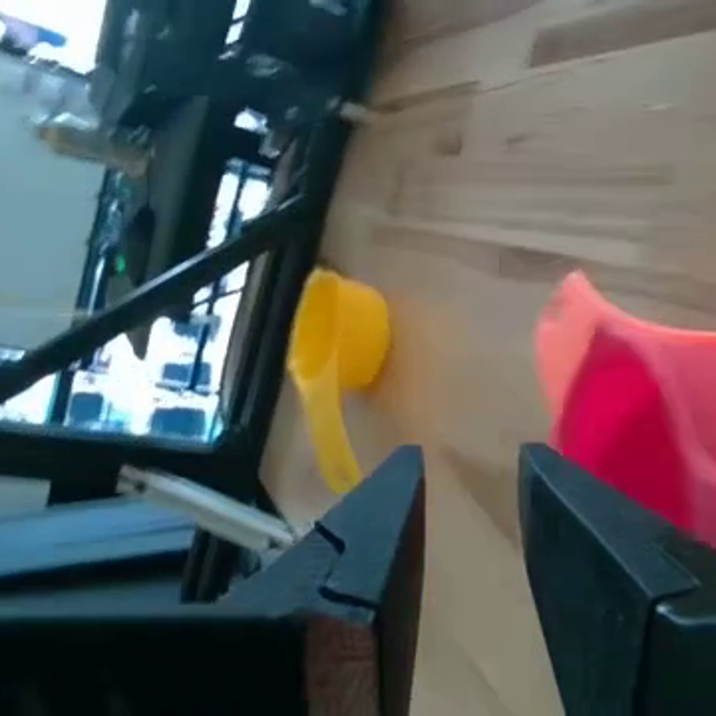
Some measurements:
**what's the forward distance to the yellow cup from the fingertips along the tool axis
Use cm. Spell it out.**
Twenty-five centimetres.

**What lateral offset do the fingertips have to make up to be aligned with the yellow cup, in cm? Spell it out.**
Five centimetres to the left.

